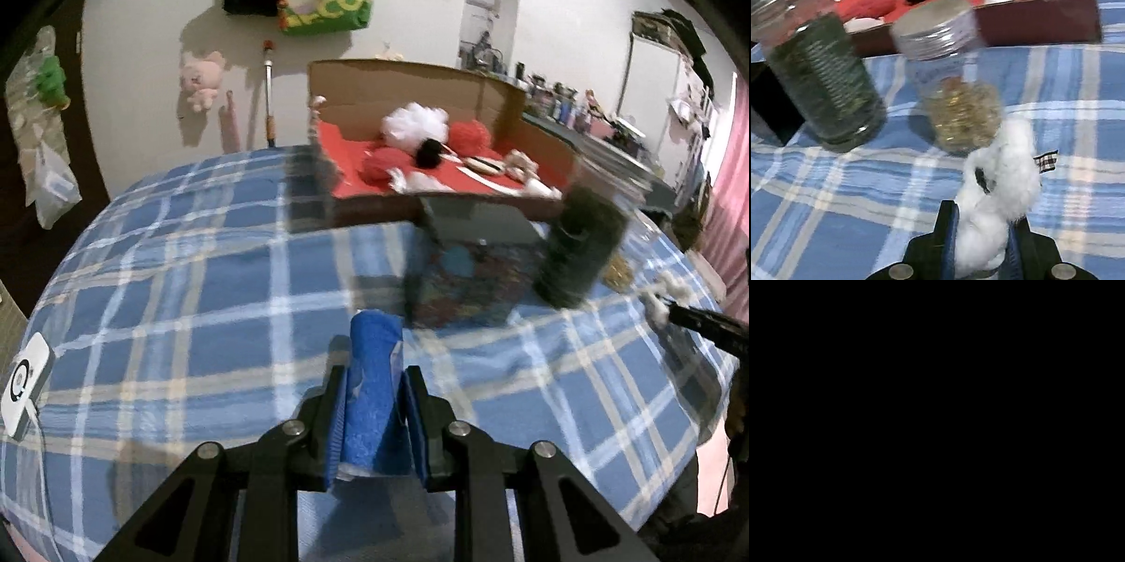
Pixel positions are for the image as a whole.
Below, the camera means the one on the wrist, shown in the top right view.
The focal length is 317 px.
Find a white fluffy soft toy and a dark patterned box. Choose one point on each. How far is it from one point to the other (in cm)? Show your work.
White fluffy soft toy: pixel (1002, 182), depth: about 11.4 cm
Dark patterned box: pixel (763, 103), depth: about 22.0 cm
Offset in the image plane: about 19.3 cm
Depth offset = 22.0 - 11.4 = 10.6 cm
Distance = sqrt(offset in the image plane^2 + depth offset^2) = sqrt(19.3^2 + 10.6^2) = 22.0 cm
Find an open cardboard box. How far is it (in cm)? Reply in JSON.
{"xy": [1033, 24], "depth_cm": 22.3}
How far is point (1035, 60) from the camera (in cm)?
22.2
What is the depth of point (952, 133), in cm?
17.3
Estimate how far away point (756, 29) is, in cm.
14.6
